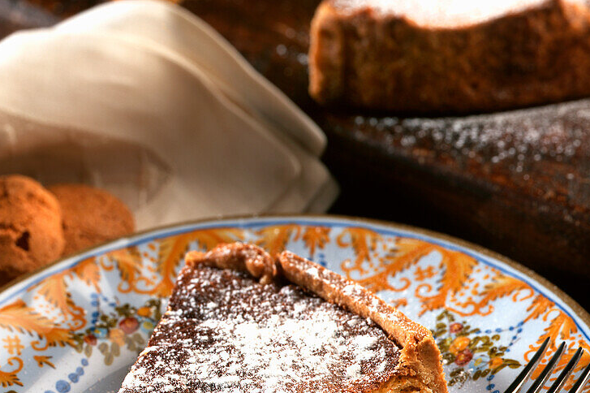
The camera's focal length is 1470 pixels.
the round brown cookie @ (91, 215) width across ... 33 mm
